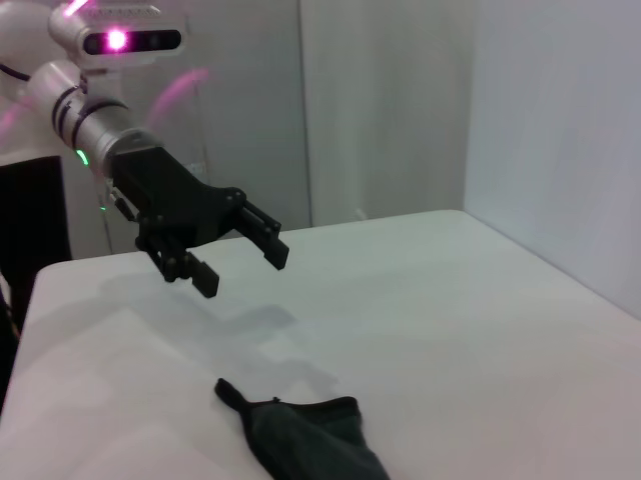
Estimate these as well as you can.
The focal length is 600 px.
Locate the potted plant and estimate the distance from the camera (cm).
I don't see a potted plant.
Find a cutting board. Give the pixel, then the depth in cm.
I can't see the cutting board here.
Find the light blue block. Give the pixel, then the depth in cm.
I'd need a view that shows the light blue block, and this one doesn't.
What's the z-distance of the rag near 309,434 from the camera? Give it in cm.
Roughly 44.2 centimeters from the viewpoint.
